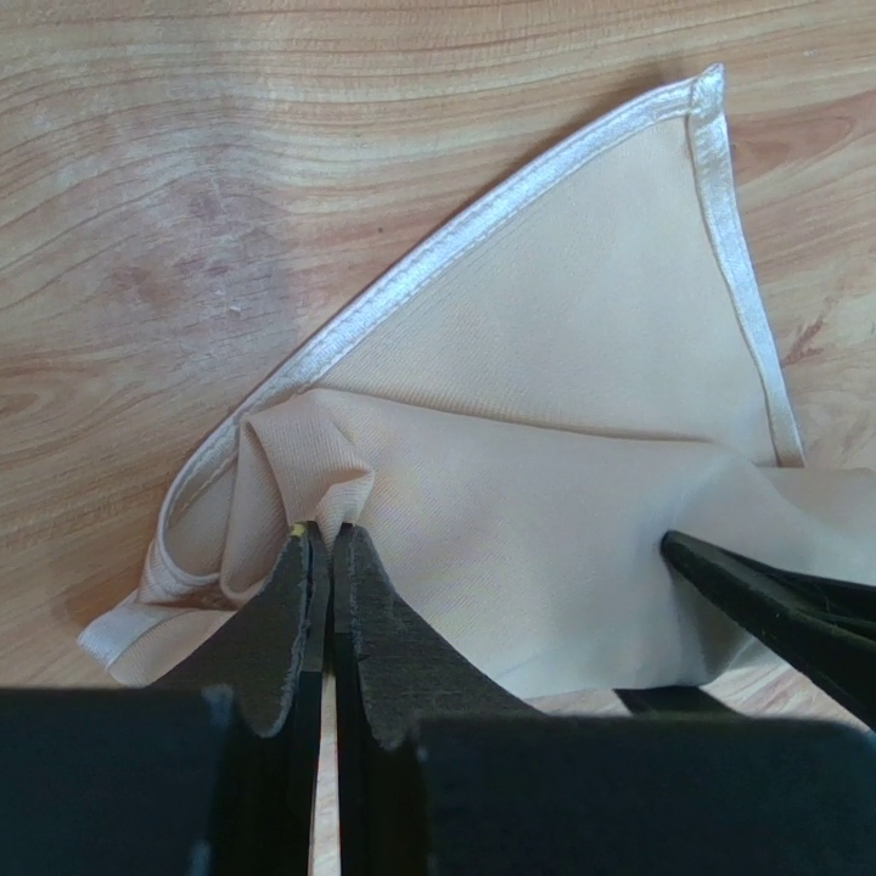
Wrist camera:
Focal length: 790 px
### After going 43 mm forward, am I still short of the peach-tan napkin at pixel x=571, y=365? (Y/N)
Y

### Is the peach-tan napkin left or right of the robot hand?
right

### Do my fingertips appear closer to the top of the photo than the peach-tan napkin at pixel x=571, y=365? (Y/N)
N

